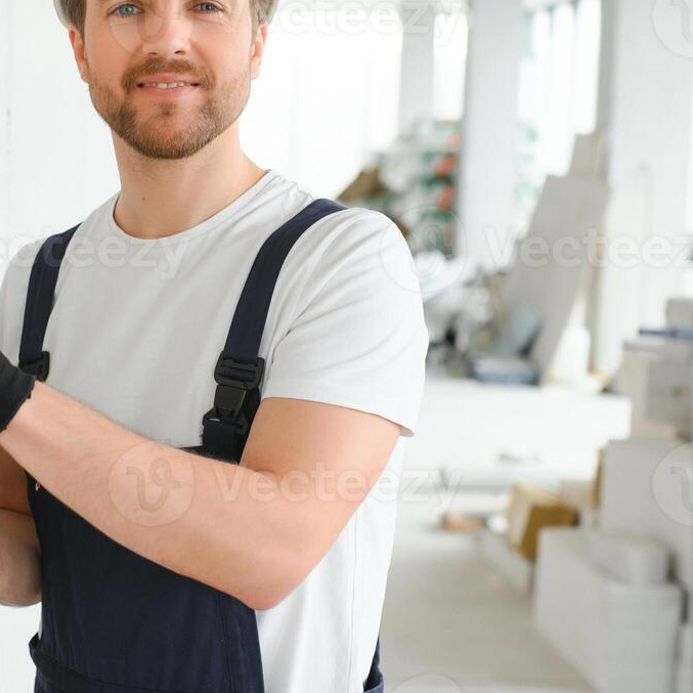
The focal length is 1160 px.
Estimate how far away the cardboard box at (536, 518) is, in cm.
460.5
